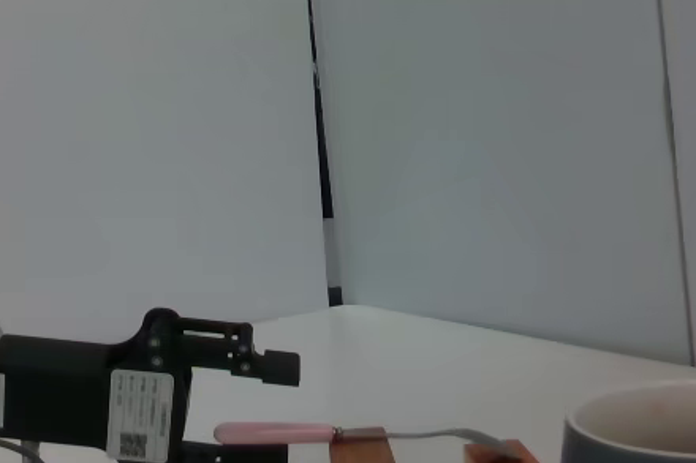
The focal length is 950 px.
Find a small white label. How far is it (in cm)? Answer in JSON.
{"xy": [139, 392], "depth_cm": 41.8}
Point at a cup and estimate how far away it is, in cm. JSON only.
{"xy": [674, 438], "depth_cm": 32.7}
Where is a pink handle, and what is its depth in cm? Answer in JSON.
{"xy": [301, 435], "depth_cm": 47.4}
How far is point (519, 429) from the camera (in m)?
0.572
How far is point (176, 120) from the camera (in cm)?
90.8
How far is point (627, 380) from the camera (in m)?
0.660
